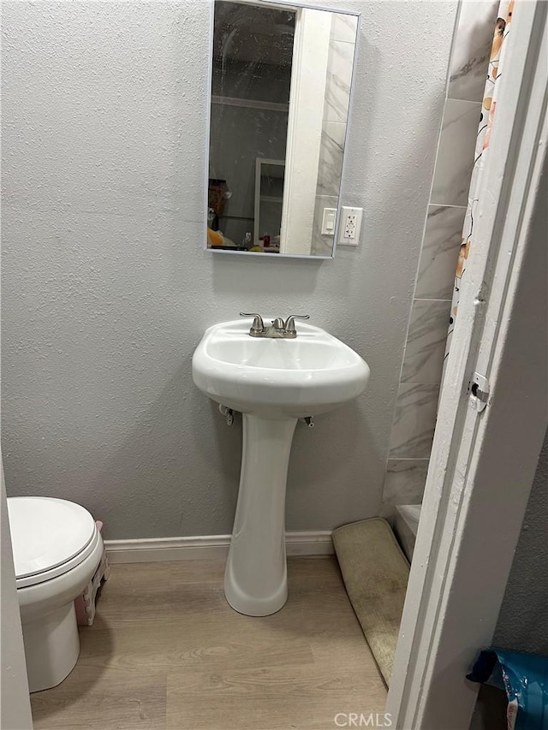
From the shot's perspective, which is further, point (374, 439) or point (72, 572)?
point (374, 439)

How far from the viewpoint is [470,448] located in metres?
0.57

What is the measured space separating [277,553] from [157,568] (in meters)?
0.47

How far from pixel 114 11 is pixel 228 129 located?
394mm

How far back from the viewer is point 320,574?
1605 mm

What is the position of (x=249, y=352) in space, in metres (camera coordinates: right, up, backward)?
(-0.07, 0.04, -1.35)

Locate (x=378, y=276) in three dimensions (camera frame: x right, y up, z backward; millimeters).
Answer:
(344, 290, -1465)

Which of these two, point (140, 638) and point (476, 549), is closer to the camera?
point (476, 549)

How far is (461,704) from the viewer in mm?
671

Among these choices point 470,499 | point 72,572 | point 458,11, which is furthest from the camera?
point 458,11

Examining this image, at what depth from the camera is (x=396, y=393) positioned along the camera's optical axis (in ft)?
5.22

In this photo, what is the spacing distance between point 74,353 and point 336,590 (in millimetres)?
1172

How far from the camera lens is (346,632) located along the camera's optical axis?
1373mm

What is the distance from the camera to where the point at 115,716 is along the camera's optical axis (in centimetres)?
109

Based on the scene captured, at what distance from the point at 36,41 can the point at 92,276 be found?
0.60 m

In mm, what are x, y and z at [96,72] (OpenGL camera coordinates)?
(-473, 780, -1188)

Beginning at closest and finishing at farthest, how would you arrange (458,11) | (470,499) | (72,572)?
(470,499) → (72,572) → (458,11)

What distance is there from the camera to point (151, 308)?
1379 millimetres

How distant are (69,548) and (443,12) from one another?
177 cm

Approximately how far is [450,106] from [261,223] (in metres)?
0.66

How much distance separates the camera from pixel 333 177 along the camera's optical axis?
1.35 meters

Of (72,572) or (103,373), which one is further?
(103,373)

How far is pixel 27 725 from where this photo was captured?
691 millimetres
